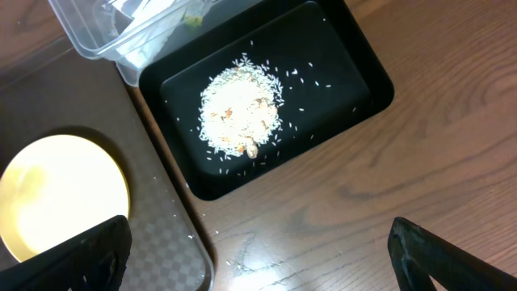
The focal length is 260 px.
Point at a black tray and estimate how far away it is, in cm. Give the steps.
Location: (302, 31)
Edges: (166, 139), (362, 34)
Span in the image = √((362 − 166)² + (139 − 34)²) = 222 px
Real span ≈ 27.8 cm
Distance = focal length × real span / span in the image = 260 × 27.8 / 222 = 32.6 cm
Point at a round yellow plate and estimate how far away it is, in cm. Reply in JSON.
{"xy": [63, 186], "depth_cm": 36.3}
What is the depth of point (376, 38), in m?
0.34
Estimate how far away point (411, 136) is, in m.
0.34
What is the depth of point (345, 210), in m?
0.34
